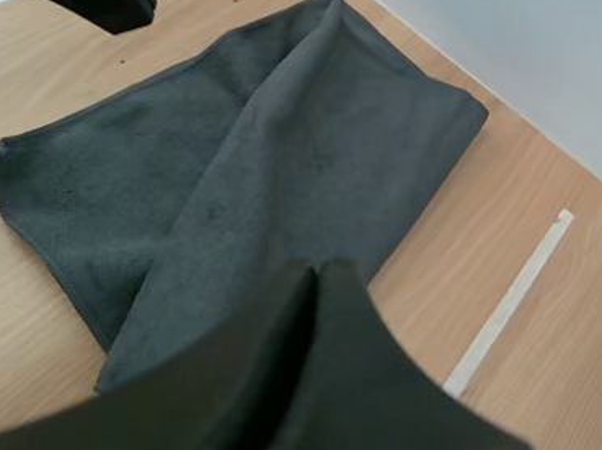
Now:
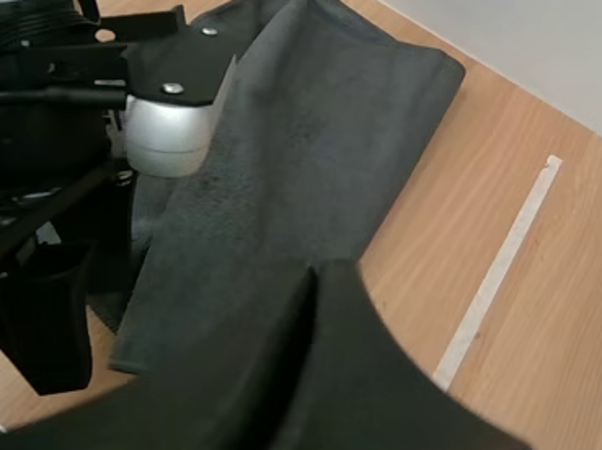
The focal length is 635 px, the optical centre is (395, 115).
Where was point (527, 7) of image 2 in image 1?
[559, 58]
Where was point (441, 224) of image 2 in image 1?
[442, 272]
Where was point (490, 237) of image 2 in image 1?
[490, 291]
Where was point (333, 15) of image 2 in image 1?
[363, 41]
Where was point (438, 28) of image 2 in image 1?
[466, 64]
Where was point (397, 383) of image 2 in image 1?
on the gripper
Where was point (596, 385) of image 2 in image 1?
out of view
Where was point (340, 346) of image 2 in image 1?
on the gripper
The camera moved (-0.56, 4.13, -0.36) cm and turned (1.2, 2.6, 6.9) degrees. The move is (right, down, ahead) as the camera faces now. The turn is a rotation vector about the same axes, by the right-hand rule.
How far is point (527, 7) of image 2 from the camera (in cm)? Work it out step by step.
Match in image 1: (559, 58)
Lens distortion: small
With the camera's turn undone = (559, 58) rotated by (-1.2, -2.6, -6.9) degrees = (521, 55)
Disparity in y = 55 - 7 = 48 px
Pixels from centre = 55 - 115 = -60 px
Depth = (focal length * move down - pixels from centre * move ahead) / disparity = (635 * 4.13 - (-60) * (-0.36)) / 48 = (2622.55 - 21.6) / 48 = 2600.95 / 48 = 54.2 cm
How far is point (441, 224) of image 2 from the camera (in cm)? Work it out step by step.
Match in image 1: (442, 272)
Lens distortion: small
With the camera's turn undone = (442, 272) rotated by (-1.2, -2.6, -6.9) degrees = (433, 281)
Disparity in y = 281 - 224 = 57 px
Pixels from centre = 281 - 115 = 166 px
Depth = (focal length * move down - pixels from centre * move ahead) / disparity = (635 * 4.13 - 166 * (-0.36)) / 57 = (2622.55 - (-59.76)) / 57 = 2682.31 / 57 = 47.1 cm
